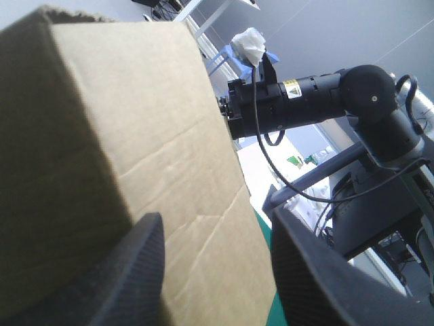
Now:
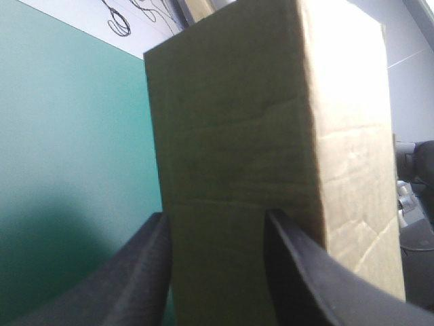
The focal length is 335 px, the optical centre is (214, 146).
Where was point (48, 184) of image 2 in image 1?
out of view
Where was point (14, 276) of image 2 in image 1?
out of view
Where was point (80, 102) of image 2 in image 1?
out of view
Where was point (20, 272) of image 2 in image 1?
out of view
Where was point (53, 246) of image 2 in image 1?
out of view
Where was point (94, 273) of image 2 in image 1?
on the gripper
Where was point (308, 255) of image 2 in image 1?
on the gripper
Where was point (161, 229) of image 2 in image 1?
on the gripper
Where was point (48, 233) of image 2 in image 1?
out of view
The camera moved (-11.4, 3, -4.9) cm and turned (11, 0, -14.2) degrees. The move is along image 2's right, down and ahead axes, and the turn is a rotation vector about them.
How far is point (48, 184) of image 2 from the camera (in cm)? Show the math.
Match in image 1: out of view, so can't triangulate
Estimated depth ≈ 35.1 cm
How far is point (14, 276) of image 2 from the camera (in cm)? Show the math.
Match in image 1: out of view, so can't triangulate
Estimated depth ≈ 27.7 cm
